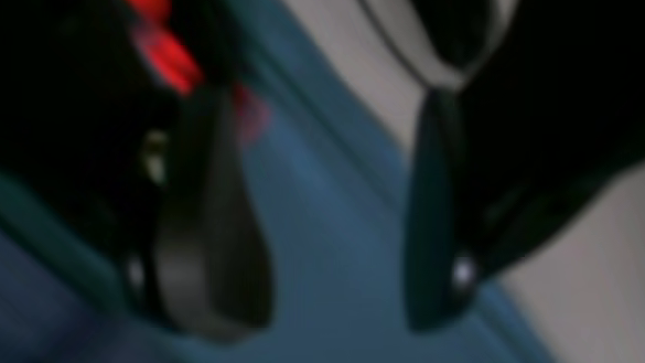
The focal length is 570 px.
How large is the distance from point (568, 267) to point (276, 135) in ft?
0.94

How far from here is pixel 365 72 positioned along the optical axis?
0.35 meters

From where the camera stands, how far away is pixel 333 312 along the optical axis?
286 mm

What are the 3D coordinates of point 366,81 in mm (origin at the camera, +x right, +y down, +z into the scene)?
(27, -61, 352)

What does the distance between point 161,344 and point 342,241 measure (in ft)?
0.37

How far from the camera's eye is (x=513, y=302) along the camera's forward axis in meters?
0.39

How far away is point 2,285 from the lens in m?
0.20

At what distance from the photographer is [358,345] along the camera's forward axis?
0.959 feet

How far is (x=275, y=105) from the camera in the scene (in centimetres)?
29.5

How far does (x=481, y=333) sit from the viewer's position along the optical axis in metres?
0.36

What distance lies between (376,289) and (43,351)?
170 millimetres

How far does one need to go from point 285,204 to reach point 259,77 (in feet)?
0.22

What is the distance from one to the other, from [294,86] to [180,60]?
0.07 meters

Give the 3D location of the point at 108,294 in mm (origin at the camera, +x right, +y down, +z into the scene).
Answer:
(-85, 45, 220)

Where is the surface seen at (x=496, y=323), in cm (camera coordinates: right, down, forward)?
(11.5, 9.5, 36.9)

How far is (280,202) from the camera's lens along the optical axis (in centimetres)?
28.1

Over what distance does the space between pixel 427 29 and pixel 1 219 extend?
30.1cm

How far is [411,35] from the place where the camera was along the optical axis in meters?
0.40
